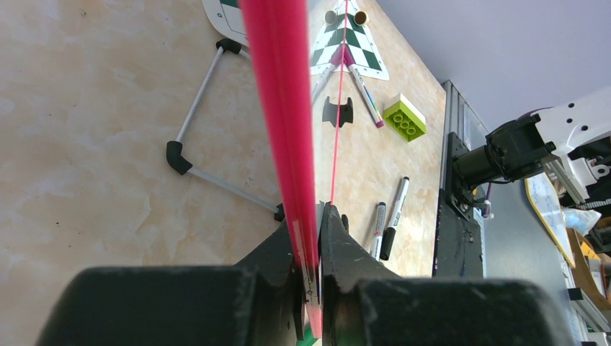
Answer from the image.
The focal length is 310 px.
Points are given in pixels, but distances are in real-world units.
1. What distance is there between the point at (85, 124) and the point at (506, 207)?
77.3 cm
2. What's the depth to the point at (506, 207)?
69.2 cm
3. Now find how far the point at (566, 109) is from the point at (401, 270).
32.8 cm
